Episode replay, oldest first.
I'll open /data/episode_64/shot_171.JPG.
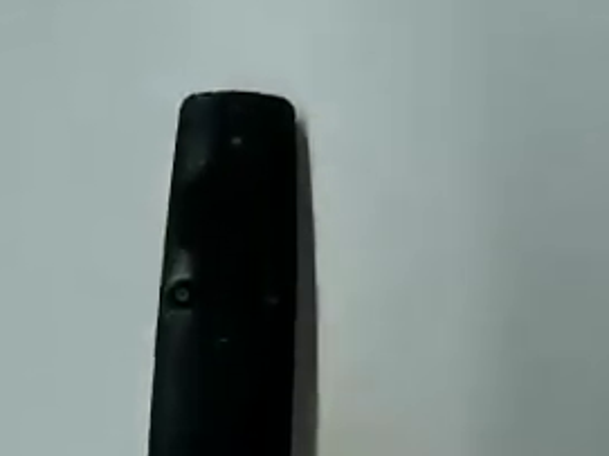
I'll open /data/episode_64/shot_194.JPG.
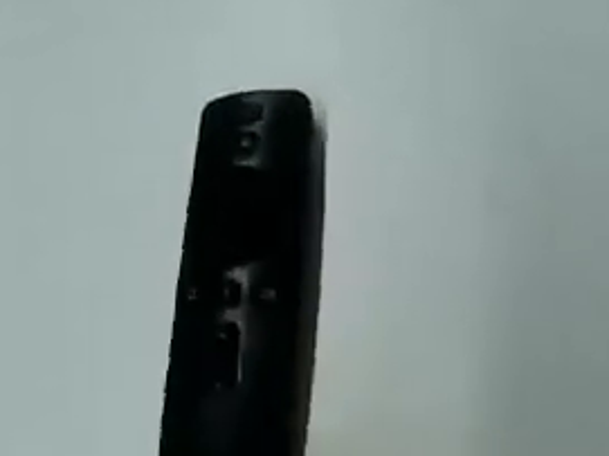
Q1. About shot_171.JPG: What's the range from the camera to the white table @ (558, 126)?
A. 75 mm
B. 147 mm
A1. B. 147 mm

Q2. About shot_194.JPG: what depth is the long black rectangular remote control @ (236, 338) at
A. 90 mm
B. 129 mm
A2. B. 129 mm

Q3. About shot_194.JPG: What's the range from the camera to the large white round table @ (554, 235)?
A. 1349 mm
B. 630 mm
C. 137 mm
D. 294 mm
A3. C. 137 mm

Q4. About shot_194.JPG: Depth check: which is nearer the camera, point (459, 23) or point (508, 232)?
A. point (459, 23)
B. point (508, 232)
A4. B. point (508, 232)

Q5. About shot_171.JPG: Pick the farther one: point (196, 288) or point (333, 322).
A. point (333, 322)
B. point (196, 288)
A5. A. point (333, 322)

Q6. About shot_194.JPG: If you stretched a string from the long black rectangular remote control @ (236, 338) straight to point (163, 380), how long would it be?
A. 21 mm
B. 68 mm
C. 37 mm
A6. C. 37 mm

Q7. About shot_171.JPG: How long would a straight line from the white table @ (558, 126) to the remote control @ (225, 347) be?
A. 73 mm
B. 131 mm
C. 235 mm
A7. B. 131 mm

